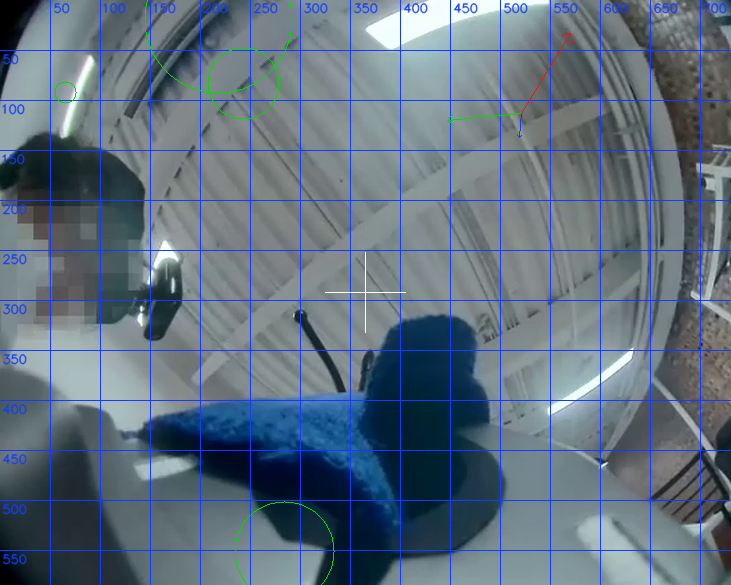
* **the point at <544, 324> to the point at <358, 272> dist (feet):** 6
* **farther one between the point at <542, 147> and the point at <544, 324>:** point at <544, 324>
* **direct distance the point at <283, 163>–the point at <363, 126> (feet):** 2
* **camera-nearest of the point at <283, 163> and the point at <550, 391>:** point at <283, 163>
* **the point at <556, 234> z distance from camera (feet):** 4
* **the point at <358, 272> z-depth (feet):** 5
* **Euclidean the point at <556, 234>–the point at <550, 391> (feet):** 8
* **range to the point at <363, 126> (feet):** 4
